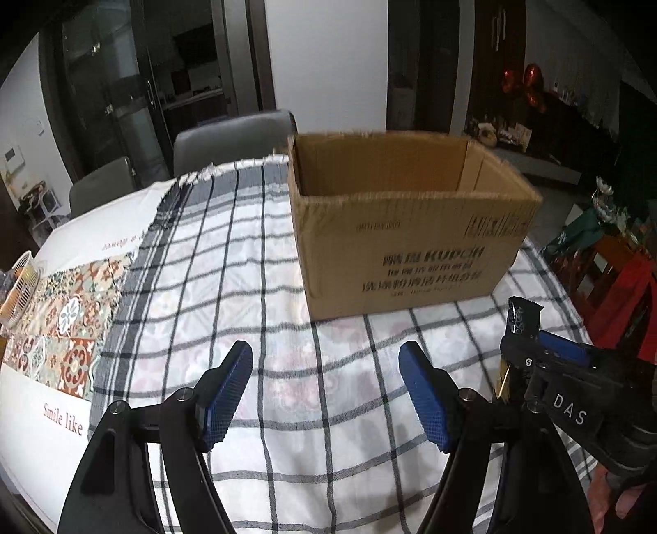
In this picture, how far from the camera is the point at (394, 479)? 16.1 centimeters.
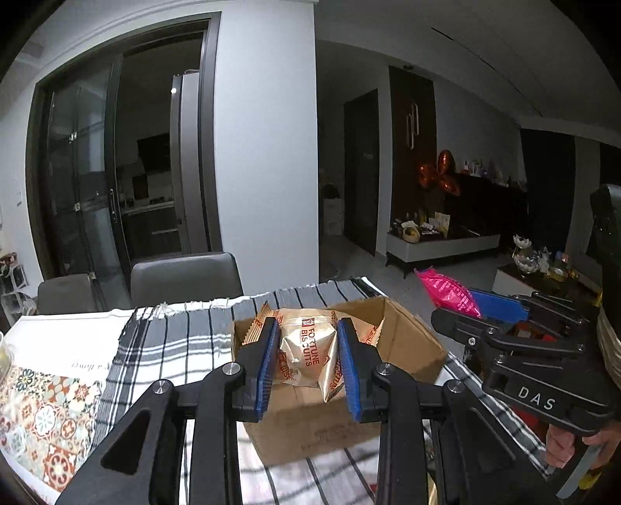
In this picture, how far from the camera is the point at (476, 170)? 243.8 centimeters.
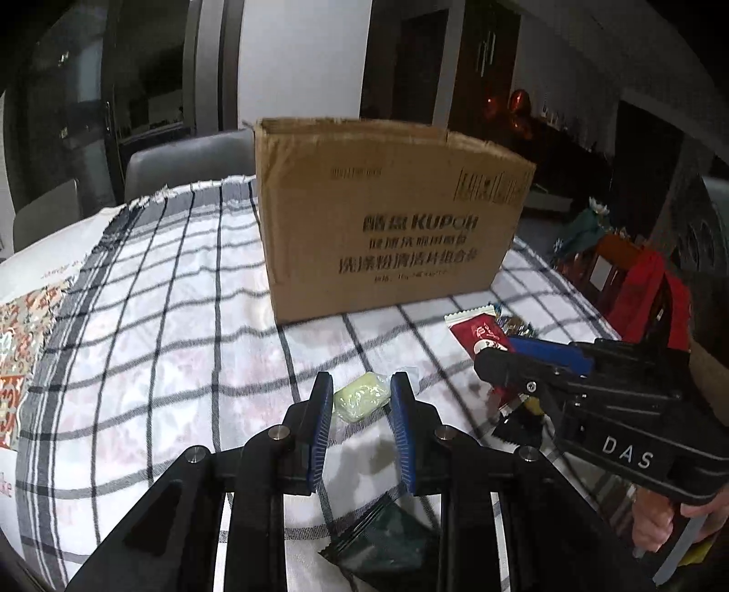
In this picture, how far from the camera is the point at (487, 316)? 15.2 centimeters.
